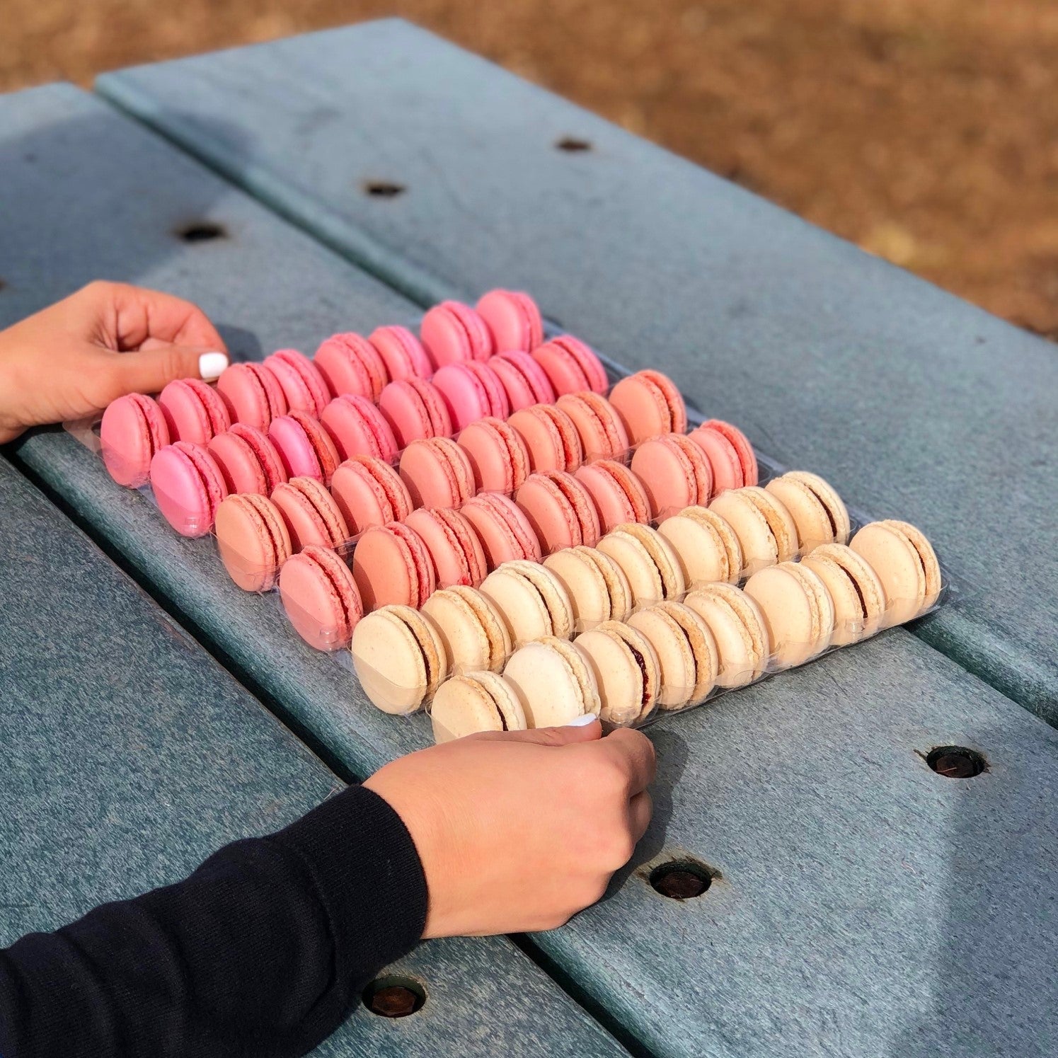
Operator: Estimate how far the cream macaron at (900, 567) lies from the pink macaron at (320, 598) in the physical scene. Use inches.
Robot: 9.9 inches
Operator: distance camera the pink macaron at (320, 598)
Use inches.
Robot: 33.0 inches
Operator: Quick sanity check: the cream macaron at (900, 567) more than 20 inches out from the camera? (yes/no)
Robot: yes
